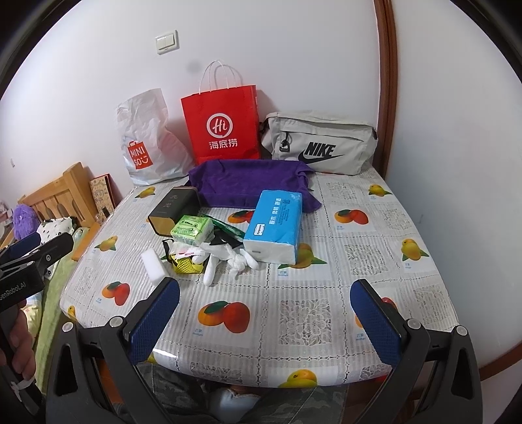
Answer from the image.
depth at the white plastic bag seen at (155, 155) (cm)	55
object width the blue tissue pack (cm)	9
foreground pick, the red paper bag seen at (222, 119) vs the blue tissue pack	blue tissue pack
